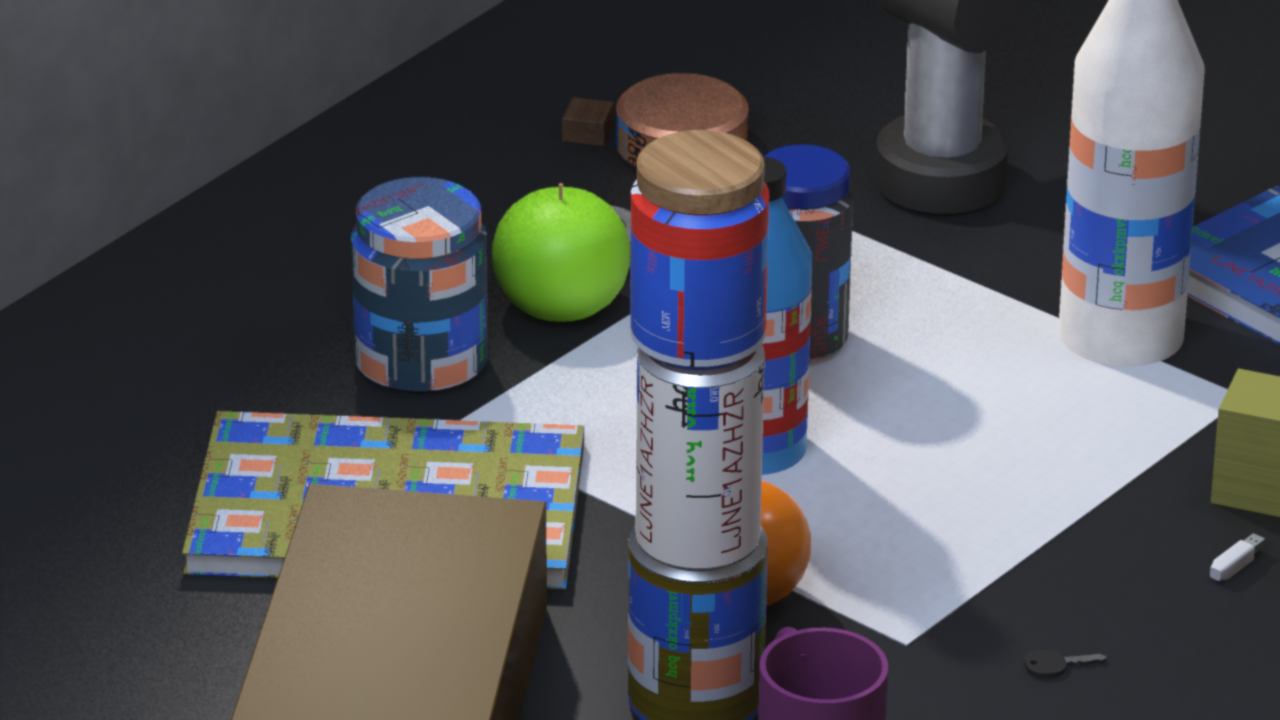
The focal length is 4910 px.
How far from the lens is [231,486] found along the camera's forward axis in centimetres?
281.9

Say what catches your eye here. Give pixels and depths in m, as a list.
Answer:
- plug (1236,557): 2.773 m

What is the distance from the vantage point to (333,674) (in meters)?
2.568

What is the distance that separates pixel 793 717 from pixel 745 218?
0.261m

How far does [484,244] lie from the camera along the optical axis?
9.533 ft

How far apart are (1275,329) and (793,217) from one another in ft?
1.028

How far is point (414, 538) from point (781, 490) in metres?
0.211

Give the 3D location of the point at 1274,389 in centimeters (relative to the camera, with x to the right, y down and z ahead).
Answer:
(36.4, 1.7, 282.2)

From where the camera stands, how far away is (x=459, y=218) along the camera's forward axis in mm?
2892

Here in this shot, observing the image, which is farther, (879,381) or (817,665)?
(879,381)

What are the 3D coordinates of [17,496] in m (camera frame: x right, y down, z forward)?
(-0.359, 0.079, 2.837)

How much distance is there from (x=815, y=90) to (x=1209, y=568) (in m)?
0.589

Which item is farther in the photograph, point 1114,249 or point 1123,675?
point 1114,249

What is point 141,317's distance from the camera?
3003 mm

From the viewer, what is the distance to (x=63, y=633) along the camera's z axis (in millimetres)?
2723

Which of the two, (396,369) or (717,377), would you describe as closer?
(717,377)

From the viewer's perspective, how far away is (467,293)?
2.902 meters

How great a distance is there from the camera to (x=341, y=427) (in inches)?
113.08
